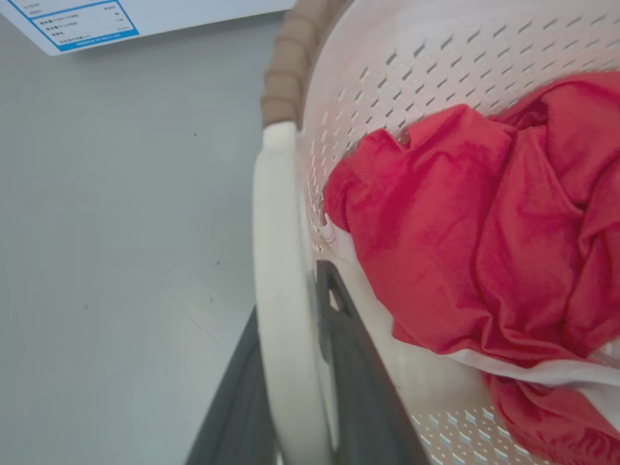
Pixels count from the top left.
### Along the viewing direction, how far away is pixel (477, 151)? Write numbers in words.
One hundred eighty-six millimetres.

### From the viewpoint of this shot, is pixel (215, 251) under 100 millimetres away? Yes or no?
No.

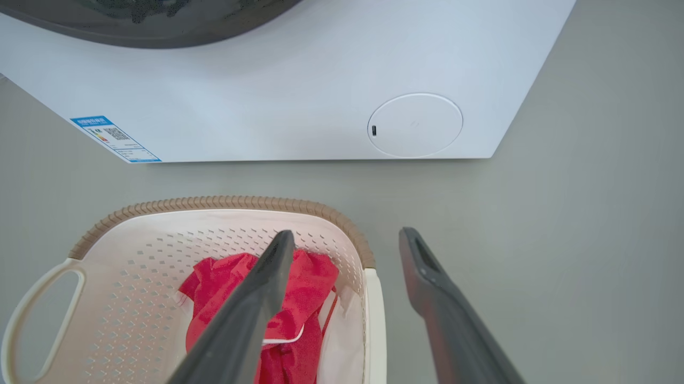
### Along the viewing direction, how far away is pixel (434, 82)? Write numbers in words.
Two hundred twenty-three millimetres.

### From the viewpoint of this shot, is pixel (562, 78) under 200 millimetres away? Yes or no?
No.

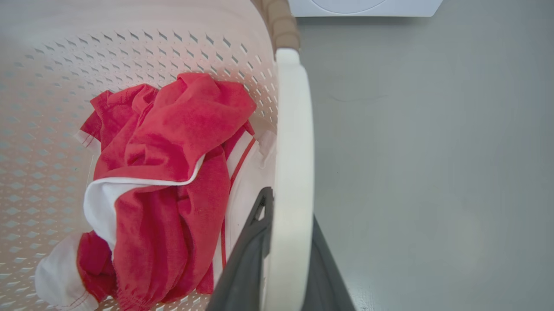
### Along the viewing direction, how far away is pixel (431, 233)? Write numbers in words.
One hundred ninety-one millimetres.

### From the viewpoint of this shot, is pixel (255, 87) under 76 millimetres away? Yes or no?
No.

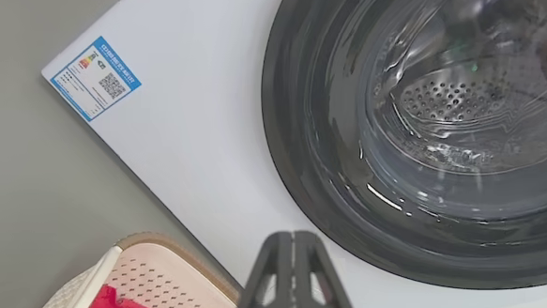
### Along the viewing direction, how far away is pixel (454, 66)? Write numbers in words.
Four hundred ninety-three millimetres.

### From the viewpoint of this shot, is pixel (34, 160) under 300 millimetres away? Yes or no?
No.

